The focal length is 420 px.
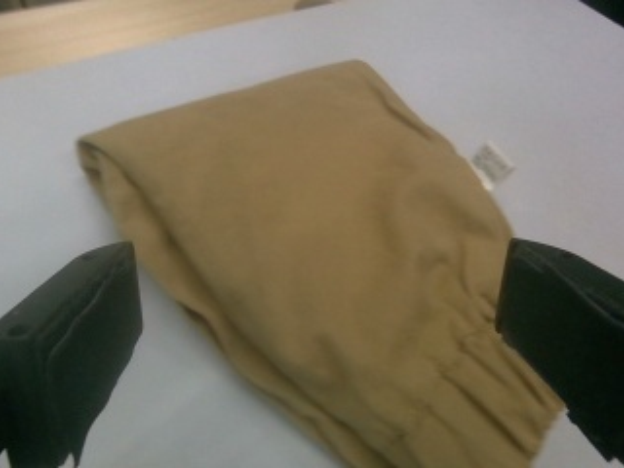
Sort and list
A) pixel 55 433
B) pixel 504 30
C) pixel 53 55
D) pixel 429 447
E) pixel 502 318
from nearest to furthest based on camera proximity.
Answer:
pixel 55 433
pixel 502 318
pixel 429 447
pixel 53 55
pixel 504 30

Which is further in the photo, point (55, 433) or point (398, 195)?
point (398, 195)

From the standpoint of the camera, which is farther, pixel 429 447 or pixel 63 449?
pixel 429 447

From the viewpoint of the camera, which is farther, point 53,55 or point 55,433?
point 53,55

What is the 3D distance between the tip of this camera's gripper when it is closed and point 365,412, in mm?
67

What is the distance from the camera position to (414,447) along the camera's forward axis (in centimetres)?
14.3

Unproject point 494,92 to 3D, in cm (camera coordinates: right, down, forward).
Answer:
(13.4, -10.5, 32.3)

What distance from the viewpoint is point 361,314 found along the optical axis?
158 mm

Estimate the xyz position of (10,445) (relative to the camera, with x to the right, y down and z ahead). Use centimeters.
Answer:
(-4.4, 3.1, 5.8)

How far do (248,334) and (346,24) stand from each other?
270 millimetres

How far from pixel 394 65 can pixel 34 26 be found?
0.265 metres

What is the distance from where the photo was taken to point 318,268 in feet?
0.560

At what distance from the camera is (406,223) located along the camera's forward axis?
0.186 metres

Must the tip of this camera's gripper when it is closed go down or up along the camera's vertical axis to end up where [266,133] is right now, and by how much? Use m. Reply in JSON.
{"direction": "up", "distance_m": 0.059}

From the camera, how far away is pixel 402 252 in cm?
17.7

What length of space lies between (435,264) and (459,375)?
0.046 m

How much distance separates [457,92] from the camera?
12.30 inches

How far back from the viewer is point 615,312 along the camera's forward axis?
70mm

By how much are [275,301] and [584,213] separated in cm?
21.4

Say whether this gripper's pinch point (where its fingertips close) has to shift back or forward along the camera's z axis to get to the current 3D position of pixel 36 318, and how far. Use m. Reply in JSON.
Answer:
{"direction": "back", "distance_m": 0.054}

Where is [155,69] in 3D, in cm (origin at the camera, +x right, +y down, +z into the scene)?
(-9.9, -10.4, 25.8)

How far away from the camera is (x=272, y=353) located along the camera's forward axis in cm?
15.6

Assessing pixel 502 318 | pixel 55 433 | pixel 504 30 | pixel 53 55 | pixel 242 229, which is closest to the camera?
pixel 55 433

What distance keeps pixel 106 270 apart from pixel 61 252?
0.127 metres

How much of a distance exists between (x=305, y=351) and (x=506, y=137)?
224 millimetres

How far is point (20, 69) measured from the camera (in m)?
0.264

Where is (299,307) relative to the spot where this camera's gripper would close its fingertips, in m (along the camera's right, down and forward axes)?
(-0.005, 0.020, 0.046)
